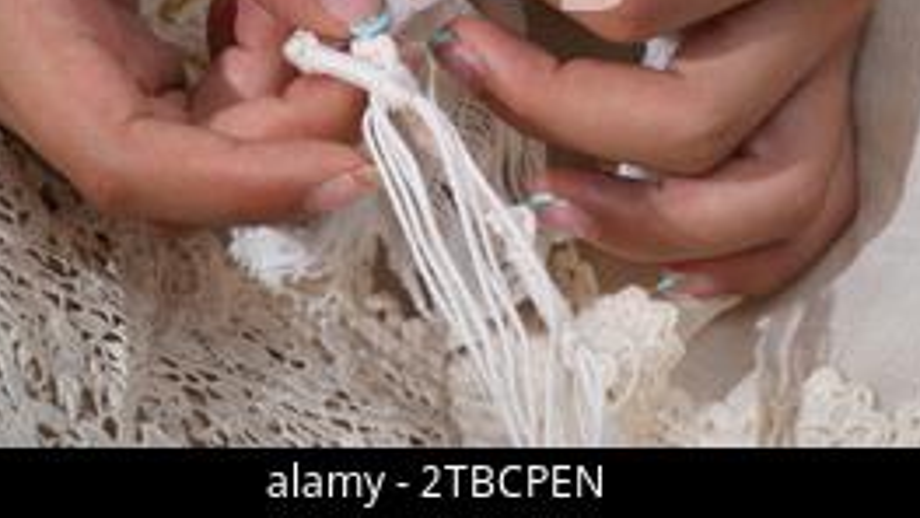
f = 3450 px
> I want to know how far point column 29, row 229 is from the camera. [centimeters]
66.6 centimeters
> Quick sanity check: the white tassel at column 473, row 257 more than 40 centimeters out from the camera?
yep
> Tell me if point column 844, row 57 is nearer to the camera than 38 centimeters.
nope
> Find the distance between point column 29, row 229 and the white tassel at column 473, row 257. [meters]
0.090 meters
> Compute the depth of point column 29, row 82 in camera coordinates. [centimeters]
64.9 centimeters
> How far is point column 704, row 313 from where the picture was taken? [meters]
0.699 meters
